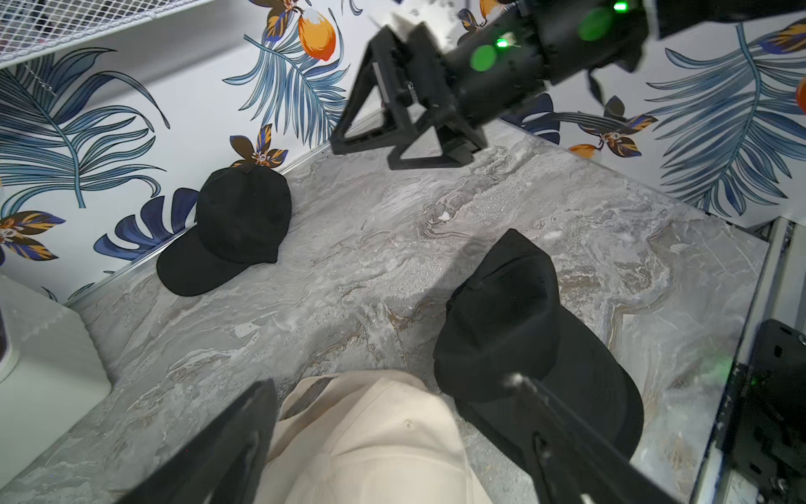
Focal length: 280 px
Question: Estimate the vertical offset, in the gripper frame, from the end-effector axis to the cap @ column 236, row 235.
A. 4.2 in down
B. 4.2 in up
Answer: A. 4.2 in down

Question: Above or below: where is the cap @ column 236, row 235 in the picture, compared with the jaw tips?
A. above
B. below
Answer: A. above

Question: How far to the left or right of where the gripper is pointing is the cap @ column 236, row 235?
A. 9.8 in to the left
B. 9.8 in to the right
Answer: A. 9.8 in to the left

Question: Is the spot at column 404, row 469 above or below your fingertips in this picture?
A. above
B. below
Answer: B. below

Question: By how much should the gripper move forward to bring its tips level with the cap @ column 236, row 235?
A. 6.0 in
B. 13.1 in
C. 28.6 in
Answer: B. 13.1 in

